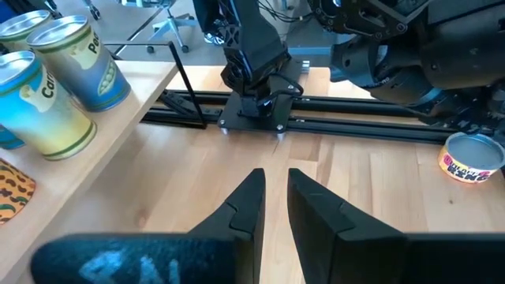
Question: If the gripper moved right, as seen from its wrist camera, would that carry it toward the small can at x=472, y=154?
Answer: Yes

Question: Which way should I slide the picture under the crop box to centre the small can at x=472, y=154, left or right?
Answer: Left

